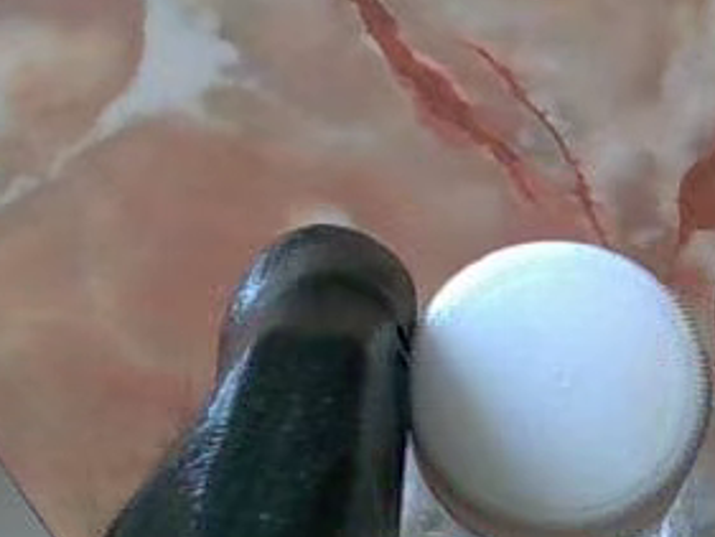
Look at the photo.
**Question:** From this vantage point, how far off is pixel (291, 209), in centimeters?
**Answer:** 24.1 centimeters.

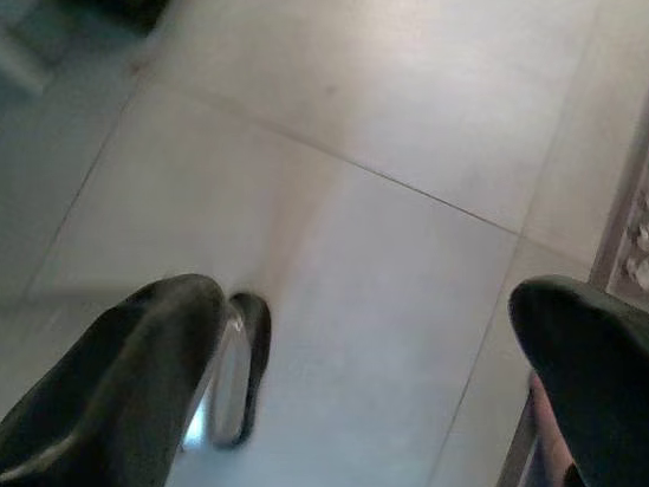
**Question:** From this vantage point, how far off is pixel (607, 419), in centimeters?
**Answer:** 7.3 centimeters.

